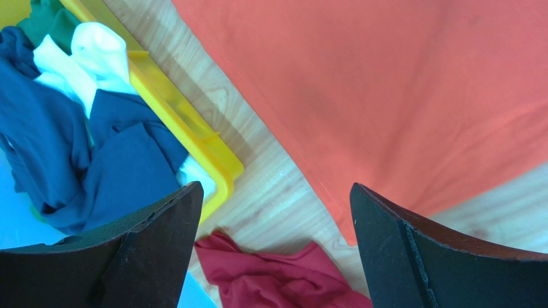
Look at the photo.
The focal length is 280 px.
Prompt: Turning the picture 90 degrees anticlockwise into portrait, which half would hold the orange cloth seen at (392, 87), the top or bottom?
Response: Top

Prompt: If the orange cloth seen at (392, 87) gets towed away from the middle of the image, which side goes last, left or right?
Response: Left

